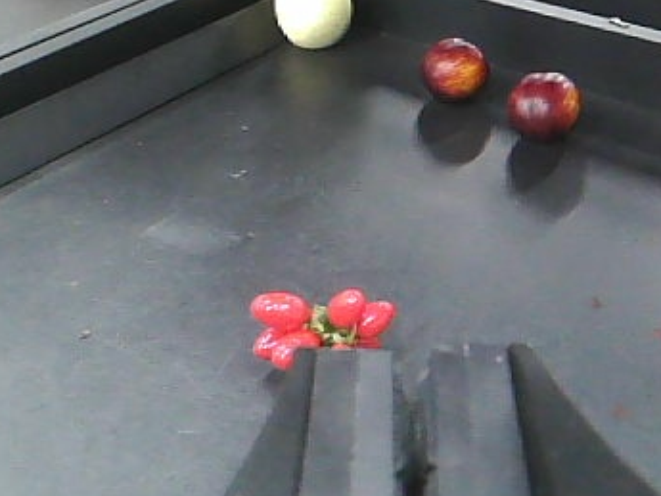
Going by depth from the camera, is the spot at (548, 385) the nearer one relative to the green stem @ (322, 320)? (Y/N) Y
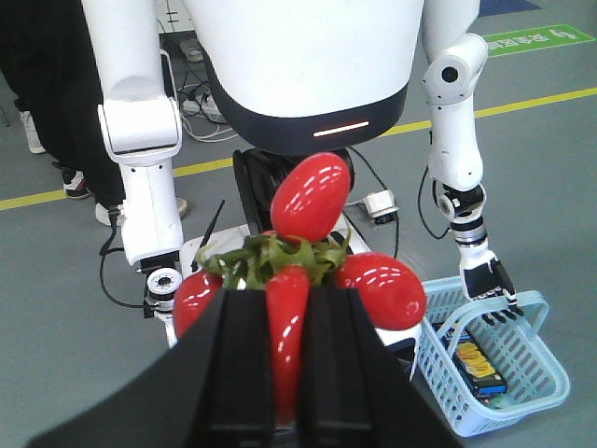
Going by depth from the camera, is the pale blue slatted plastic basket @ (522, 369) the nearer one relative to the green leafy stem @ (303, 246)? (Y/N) N
